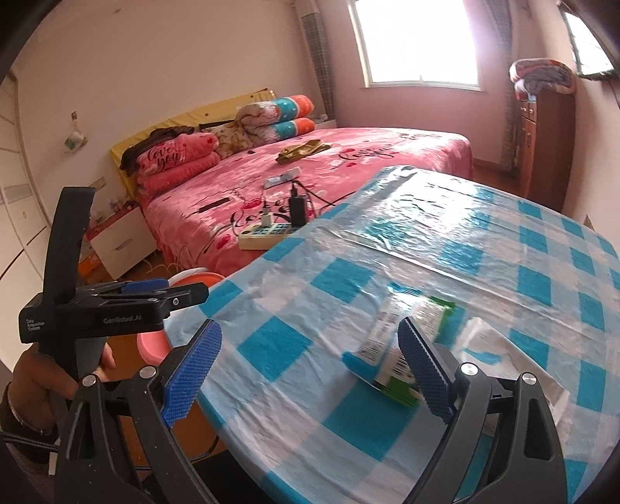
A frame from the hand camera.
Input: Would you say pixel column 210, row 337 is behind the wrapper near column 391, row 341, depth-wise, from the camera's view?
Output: no
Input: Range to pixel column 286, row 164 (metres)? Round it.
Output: ~1.16 m
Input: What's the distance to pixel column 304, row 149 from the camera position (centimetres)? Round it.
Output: ~125 cm
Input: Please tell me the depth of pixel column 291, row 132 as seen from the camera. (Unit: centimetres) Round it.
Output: ~197 cm
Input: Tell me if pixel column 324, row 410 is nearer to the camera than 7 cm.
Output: no
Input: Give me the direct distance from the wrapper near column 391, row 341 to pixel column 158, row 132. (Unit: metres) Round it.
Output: ~2.08 m
